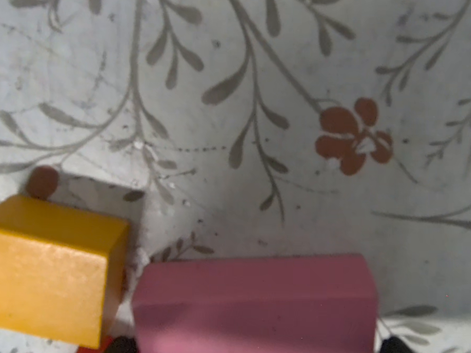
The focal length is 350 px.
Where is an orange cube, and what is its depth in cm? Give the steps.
Location: (48, 270)
Edge pixels: (32, 335), (61, 205)
Size in the image = √((61 − 32)² + (335 − 205)²) = 133 px
Real size ≈ 3.2 cm
Depth = focal length × real size / size in the image = 350 × 3.2 / 133 = 8.4 cm
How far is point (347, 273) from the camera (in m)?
0.09
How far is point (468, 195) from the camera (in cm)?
9.1
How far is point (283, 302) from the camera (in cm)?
8.6
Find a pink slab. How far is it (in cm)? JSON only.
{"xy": [256, 321], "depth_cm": 8.7}
